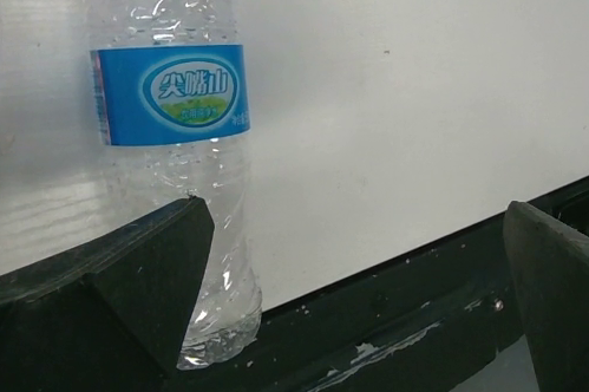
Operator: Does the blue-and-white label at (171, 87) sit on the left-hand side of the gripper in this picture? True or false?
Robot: true
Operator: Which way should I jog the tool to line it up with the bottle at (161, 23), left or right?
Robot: left
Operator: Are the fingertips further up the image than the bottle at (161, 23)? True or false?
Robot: false
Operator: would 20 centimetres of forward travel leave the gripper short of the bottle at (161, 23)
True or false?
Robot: false
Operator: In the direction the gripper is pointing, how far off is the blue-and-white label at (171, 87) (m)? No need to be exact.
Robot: 0.06 metres
